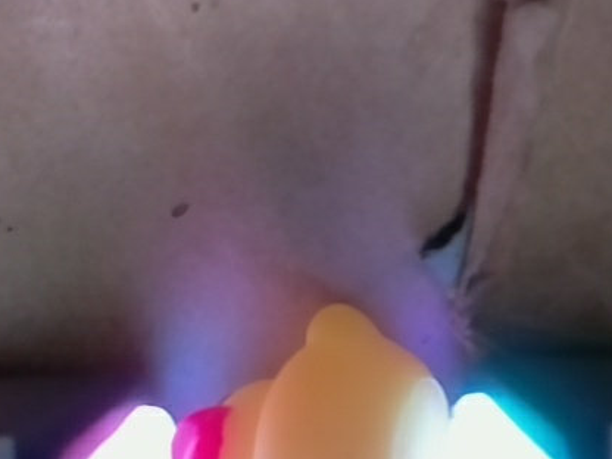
In this image, the depth of pixel column 608, row 25 is roughly 5.1 cm.
The depth of pixel column 125, row 239 is 5.5 cm.
The distance from the camera to pixel column 183, row 119 is 5.2 cm.
distance from pixel column 608, row 25 to pixel column 162, row 377 is roughly 6.6 cm
